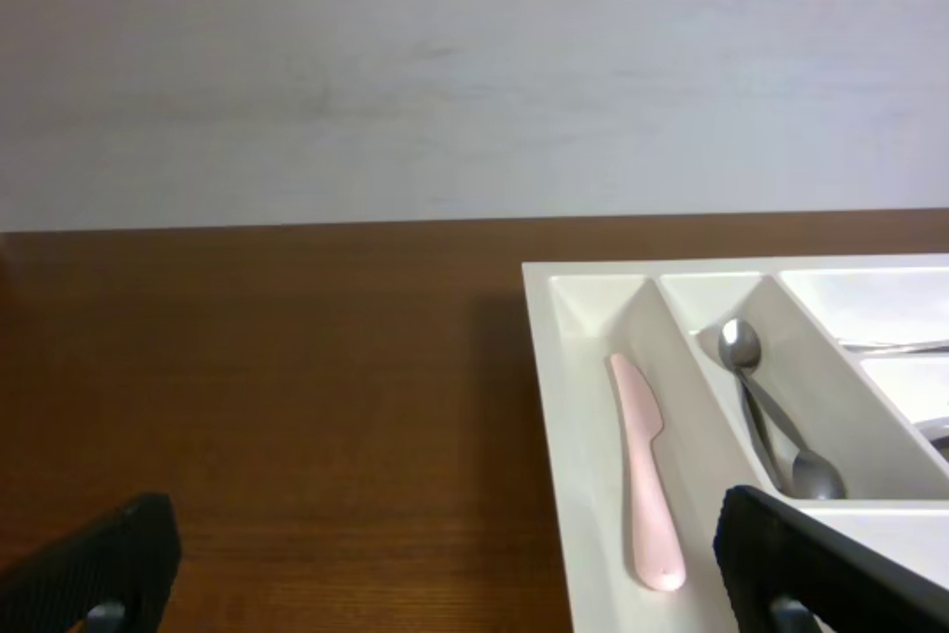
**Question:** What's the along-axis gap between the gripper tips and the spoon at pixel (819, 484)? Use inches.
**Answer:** 6.2 inches

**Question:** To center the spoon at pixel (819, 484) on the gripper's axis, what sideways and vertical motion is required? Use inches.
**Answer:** Right: 7.6 inches, then down: 5.4 inches

